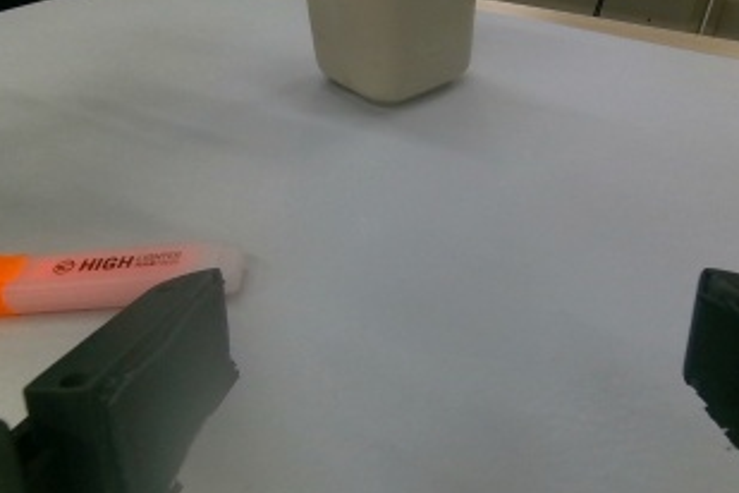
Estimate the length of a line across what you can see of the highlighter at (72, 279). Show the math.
Real size ≈ 2.0 cm
Edges: (71, 255), (75, 307)
Size in the image = √((75 - 71)² + (307 - 255)²) = 52 px
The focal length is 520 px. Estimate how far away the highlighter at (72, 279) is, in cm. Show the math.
Distance from the camera = focal length × real size / size in the image = 520 × 2.0 / 52 = 20.0 cm
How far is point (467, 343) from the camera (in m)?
0.183
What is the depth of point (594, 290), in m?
0.200
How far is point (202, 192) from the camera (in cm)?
25.2
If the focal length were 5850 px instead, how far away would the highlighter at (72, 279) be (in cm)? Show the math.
Distance from the camera = focal length × real size / size in the image = 5850 × 2.0 / 52 = 225.0 cm
